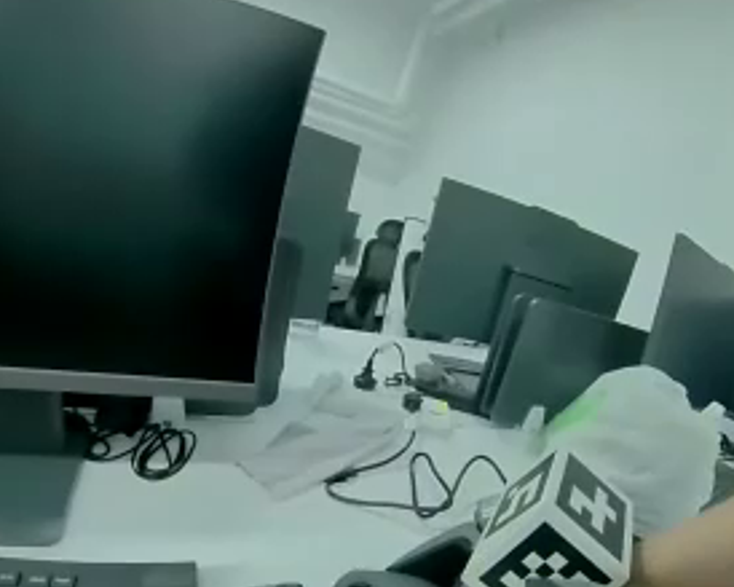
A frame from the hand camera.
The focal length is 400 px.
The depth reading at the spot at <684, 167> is 1376 mm.
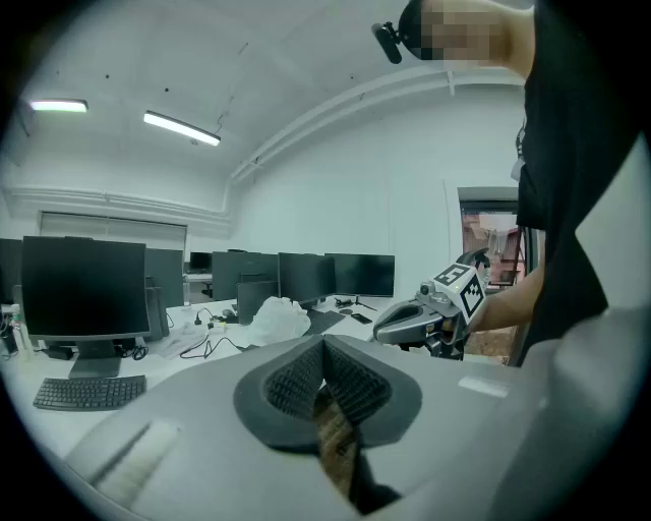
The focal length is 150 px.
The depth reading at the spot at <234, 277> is 945 mm.
